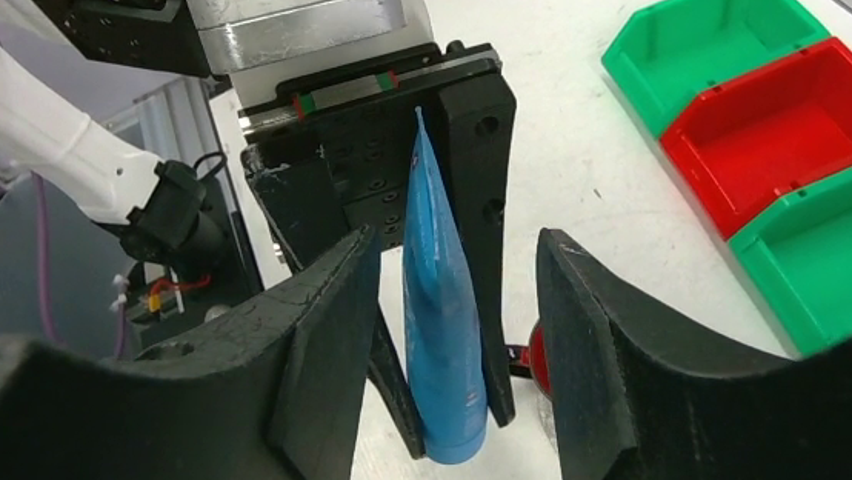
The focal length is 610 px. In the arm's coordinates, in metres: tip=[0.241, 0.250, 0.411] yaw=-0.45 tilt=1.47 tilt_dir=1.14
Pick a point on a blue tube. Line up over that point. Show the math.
Blue tube: at (445, 374)
Going straight down, the gripper lands at: (483, 300)
Error right in the picture ≈ -0.015 m
Error up in the picture ≈ -0.016 m
Picture right, in the arm's axes = (cos(yaw), sin(yaw)) = (cos(-0.45), sin(-0.45)) = (0.900, -0.435)
Picture up, in the arm's axes = (-sin(yaw), cos(yaw)) = (0.435, 0.900)
Move = error right × picture right + error up × picture up = -0.015 × (0.900, -0.435) + (-0.016) × (0.435, 0.900) = (-0.020, -0.008) m
Target = tip + move = (0.241, 0.250) + (-0.020, -0.008) = (0.221, 0.242) m
Distance to move = √((-0.020)² + (-0.008)²) = 0.022 m
Lined up before moving (within 0.02 m)? 0.022 ≥ 0.02, so no
